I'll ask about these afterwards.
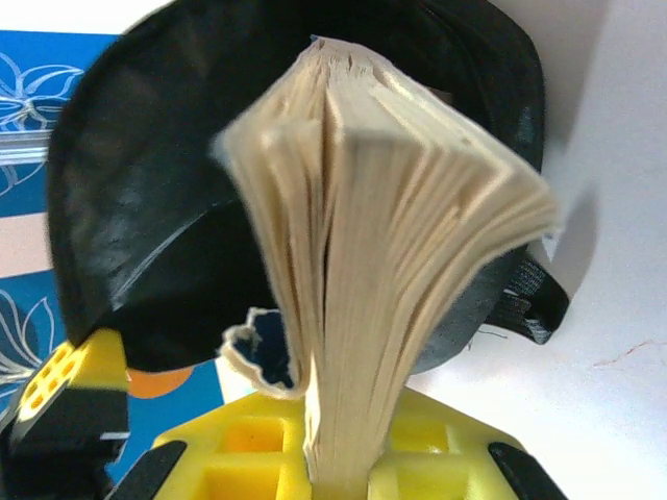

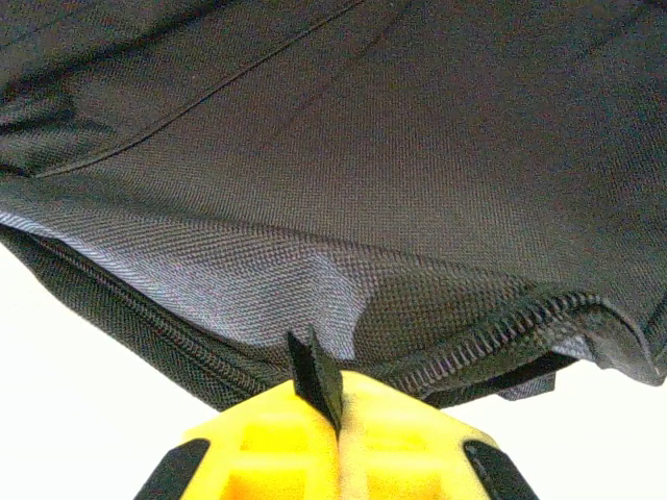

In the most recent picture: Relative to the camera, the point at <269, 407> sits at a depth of 75 millimetres.
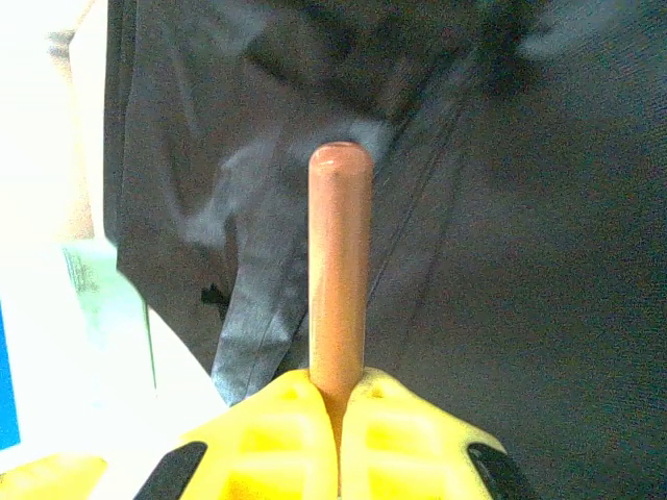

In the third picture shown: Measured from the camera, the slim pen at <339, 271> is 72 millimetres away.
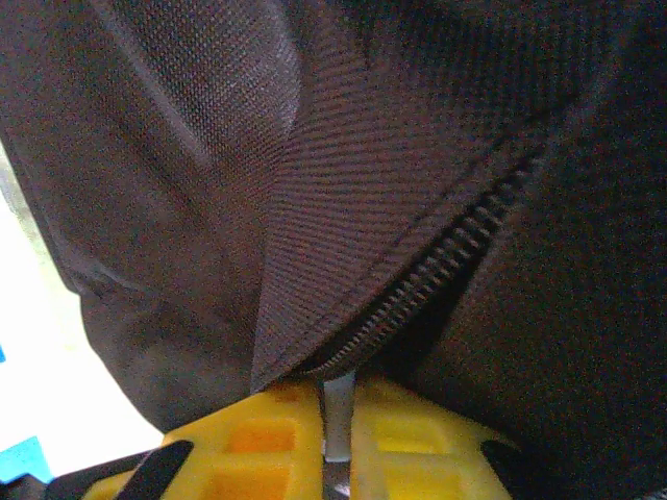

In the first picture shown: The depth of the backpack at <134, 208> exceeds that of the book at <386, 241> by 188 millimetres.
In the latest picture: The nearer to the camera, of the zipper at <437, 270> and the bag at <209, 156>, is the zipper.
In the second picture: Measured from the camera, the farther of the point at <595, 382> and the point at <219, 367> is the point at <595, 382>.
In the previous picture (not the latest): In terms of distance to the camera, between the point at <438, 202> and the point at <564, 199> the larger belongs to the point at <438, 202>.
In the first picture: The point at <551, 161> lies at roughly 224 millimetres from the camera.
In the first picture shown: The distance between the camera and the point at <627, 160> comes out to 190 millimetres.
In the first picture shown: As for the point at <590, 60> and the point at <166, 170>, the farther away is the point at <166, 170>.
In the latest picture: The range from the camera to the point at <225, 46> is 89 millimetres.
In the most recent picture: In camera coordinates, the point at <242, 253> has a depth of 118 millimetres.
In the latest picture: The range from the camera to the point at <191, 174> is 111 millimetres.
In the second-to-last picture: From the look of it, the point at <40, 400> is 599 millimetres from the camera.
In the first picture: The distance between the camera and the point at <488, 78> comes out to 195 millimetres.
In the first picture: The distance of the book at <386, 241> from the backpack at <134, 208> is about 226 millimetres.
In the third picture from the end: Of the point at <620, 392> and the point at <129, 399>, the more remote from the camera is the point at <129, 399>.
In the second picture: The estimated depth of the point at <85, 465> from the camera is 262 millimetres.
